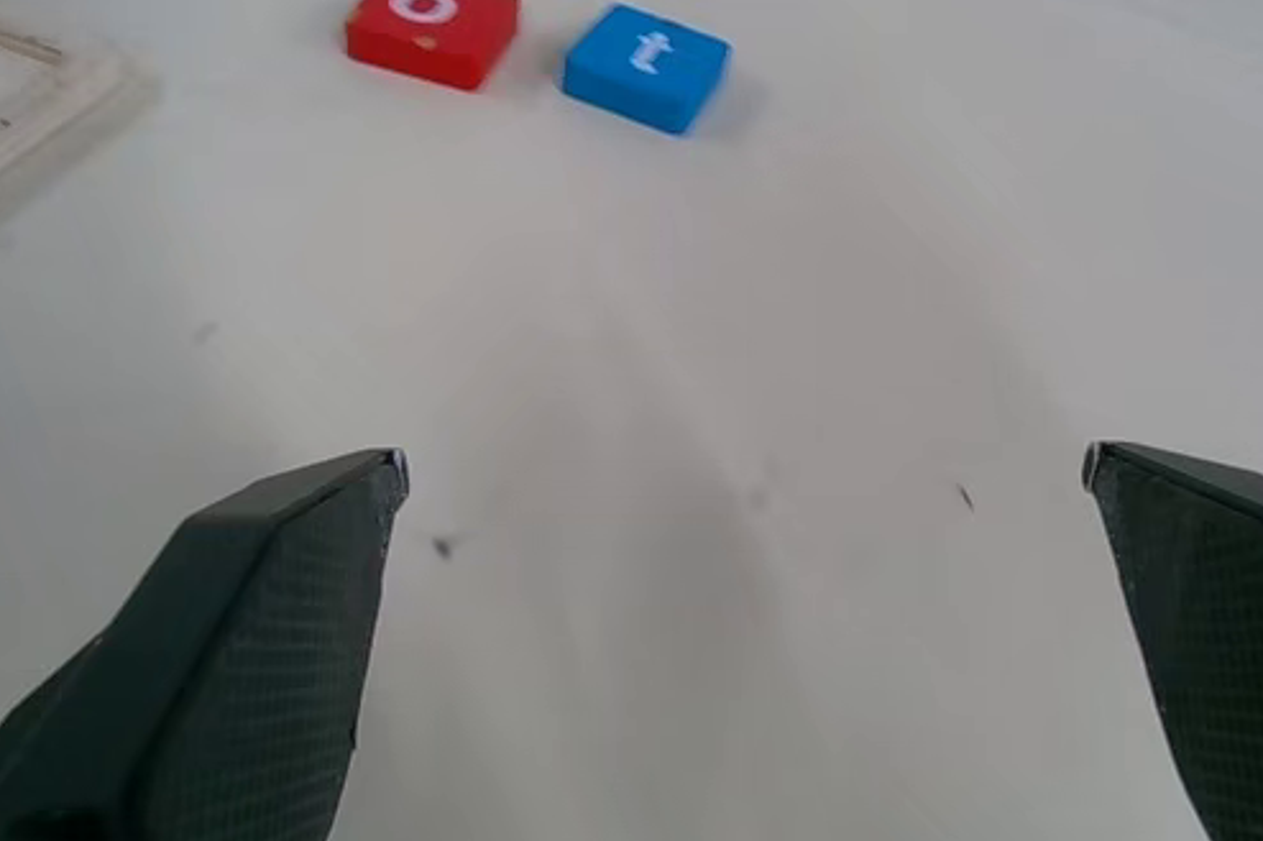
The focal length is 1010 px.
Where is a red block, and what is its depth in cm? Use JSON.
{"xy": [428, 24], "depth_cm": 22.9}
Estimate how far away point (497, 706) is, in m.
0.140
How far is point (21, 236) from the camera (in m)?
0.186
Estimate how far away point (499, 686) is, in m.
0.142
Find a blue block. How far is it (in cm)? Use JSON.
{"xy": [645, 67], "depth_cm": 22.9}
